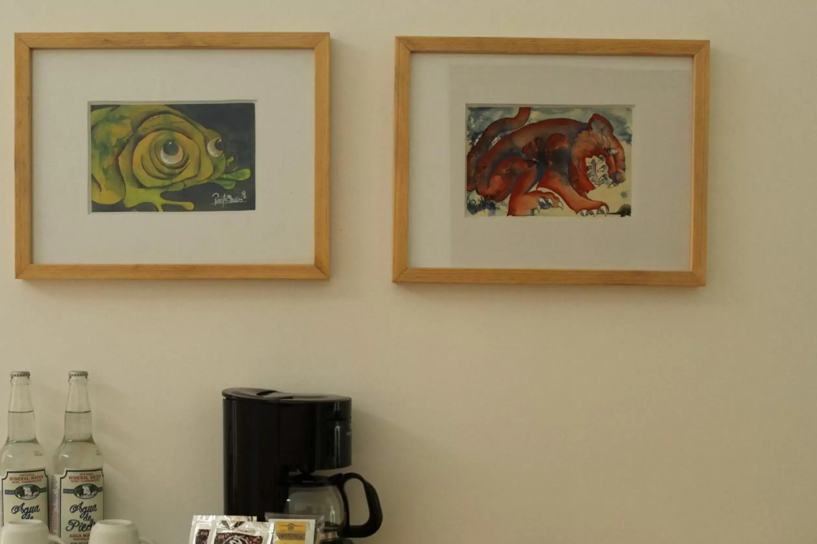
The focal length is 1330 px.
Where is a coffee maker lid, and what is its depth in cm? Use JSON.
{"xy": [281, 396], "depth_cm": 170.3}
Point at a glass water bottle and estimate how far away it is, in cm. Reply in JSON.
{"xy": [76, 472], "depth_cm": 172.1}
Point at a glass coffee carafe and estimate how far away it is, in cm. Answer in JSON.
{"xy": [334, 517], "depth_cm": 171.4}
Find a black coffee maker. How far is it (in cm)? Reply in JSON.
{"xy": [294, 465], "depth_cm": 167.9}
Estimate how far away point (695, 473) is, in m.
1.800
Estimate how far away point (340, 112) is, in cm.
178.6
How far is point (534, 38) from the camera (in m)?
1.773
